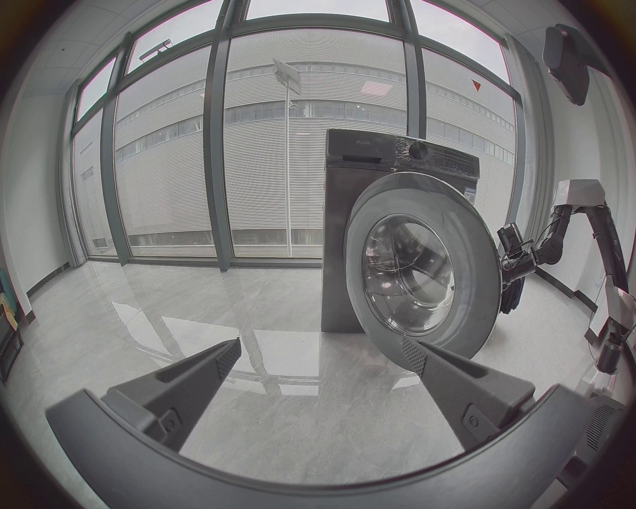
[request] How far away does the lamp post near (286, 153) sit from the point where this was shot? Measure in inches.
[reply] 44.4 inches
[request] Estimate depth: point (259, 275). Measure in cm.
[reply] 129.2 centimetres
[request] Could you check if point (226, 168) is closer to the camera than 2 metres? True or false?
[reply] true
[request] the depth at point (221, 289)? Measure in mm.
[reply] 1101 millimetres
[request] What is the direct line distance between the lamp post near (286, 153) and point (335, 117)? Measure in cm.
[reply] 44.1 centimetres
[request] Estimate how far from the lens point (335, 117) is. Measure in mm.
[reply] 1017 millimetres
